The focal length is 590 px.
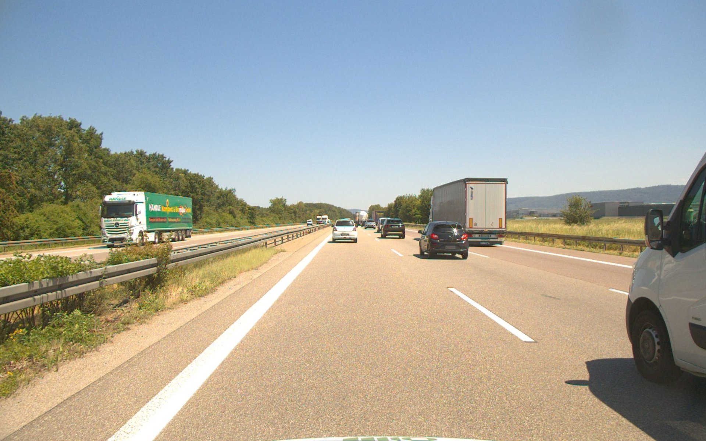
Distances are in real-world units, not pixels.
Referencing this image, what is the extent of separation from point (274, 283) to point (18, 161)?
57.0 meters

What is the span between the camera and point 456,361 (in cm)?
654

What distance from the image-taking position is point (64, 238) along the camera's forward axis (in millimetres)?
52344

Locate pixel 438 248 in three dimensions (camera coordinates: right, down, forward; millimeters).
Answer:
(3079, 1142, 22819)

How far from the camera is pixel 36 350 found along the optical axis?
6715mm

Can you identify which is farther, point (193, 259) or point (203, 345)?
point (193, 259)

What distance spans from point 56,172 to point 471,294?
252 feet

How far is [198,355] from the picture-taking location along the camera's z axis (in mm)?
6663

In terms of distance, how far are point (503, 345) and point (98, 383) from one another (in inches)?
180

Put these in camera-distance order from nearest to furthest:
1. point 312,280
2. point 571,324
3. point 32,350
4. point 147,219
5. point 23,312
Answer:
1. point 32,350
2. point 23,312
3. point 571,324
4. point 312,280
5. point 147,219

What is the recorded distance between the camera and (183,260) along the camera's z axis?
47.7ft

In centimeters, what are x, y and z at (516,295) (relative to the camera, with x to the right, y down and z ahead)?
(330, 156, 1241)

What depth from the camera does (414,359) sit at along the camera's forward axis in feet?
21.7

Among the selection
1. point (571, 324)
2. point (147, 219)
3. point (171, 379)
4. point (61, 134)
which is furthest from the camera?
point (61, 134)

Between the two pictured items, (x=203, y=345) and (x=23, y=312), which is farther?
(x=23, y=312)

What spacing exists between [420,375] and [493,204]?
100.0ft

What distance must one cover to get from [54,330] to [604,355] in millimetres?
6762

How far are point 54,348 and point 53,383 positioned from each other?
1.77 metres

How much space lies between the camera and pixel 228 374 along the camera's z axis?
584 centimetres

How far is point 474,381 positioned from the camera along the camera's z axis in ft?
18.5

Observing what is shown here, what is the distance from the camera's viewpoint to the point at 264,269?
1844 cm

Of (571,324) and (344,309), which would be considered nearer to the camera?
(571,324)

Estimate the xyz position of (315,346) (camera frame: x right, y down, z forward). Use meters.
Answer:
(-0.53, 1.50, 7.18)
